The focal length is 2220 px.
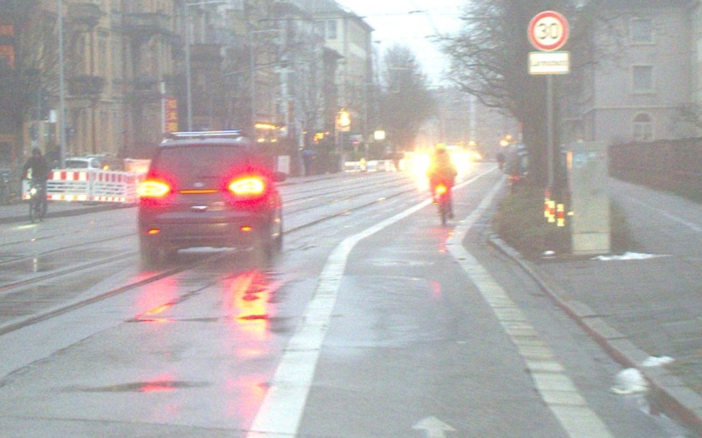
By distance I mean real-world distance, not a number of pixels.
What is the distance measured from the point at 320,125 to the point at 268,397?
66.9ft

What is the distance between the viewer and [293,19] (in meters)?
33.8

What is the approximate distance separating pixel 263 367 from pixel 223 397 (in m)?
2.11

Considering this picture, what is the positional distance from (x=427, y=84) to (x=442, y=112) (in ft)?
1.59

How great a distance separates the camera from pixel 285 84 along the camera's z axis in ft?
111

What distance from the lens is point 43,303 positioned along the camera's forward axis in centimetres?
6865

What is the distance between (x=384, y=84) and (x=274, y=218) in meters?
4.78

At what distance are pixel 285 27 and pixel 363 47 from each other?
1.26 meters

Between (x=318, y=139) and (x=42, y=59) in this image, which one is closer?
(x=318, y=139)

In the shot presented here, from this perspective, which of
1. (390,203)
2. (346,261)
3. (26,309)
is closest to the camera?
(346,261)

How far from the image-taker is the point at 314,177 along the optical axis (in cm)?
3377

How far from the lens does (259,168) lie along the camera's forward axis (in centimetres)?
2962

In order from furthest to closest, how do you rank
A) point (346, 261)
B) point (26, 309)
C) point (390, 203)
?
1. point (26, 309)
2. point (390, 203)
3. point (346, 261)

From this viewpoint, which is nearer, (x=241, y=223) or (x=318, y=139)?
(x=241, y=223)

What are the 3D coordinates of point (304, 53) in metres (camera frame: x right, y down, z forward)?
(-0.71, -2.51, 33.90)

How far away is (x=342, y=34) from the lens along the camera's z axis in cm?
3371

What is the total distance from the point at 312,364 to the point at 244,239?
14.6 metres

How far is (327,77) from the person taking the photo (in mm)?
33804

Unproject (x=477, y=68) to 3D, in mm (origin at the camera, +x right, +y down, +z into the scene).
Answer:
(1917, -2270, 33763)

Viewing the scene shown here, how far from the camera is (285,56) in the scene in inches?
1328

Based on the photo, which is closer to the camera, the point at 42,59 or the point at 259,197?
the point at 259,197

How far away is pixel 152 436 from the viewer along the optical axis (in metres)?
12.0

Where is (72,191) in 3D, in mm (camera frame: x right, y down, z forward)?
(-8643, -839, 68620)
